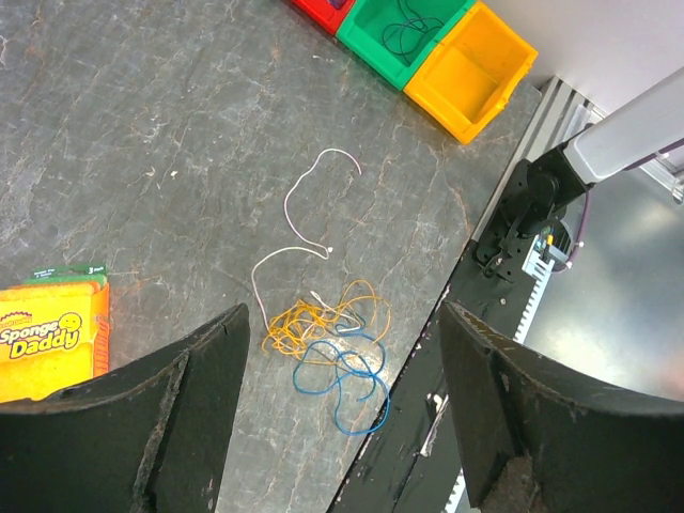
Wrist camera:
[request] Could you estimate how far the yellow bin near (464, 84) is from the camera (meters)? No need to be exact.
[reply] About 0.66 m.
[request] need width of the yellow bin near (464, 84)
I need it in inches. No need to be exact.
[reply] Best guess: 5 in.
